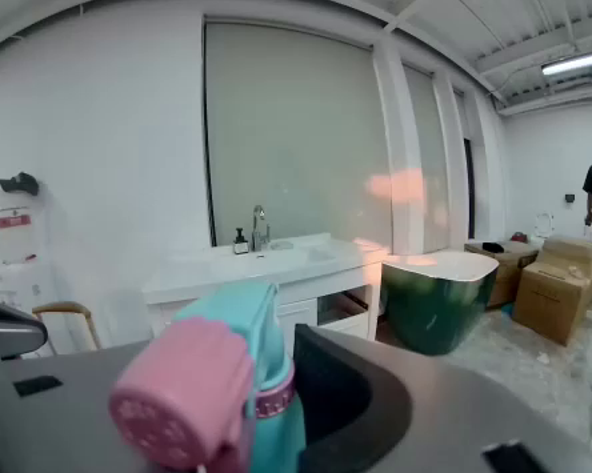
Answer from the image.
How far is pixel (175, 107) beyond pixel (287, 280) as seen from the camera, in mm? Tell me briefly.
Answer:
Depth difference is 154 millimeters.
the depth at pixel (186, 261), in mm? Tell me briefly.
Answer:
Estimated at 978 millimeters.
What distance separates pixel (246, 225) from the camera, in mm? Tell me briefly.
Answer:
1268 millimeters or so.
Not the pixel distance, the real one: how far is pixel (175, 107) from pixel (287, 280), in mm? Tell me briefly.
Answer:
approx 1117 millimeters
